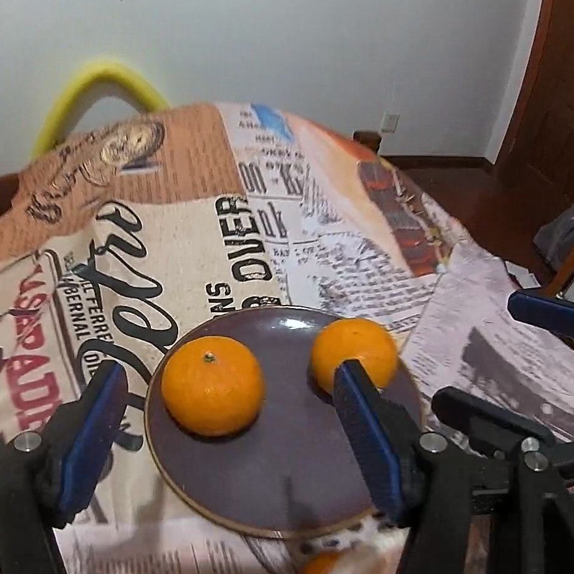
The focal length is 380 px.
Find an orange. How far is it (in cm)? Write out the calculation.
Position in the image: (212, 379)
Edge pixels: (163, 398), (262, 374)
Apparent size = sqrt((262 - 163)^2 + (398 - 374)^2) = 102 px
True size: about 6.4 cm
Distance from the camera = focal length * true size / apparent size = 380 * 6.4 / 102 = 23.8 cm
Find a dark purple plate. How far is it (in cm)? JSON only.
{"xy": [287, 477], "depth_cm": 21.7}
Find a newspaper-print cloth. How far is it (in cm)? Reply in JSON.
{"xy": [150, 226], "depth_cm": 40.8}
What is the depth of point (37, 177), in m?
0.590
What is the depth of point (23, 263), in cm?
40.0
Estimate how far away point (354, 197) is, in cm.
49.9
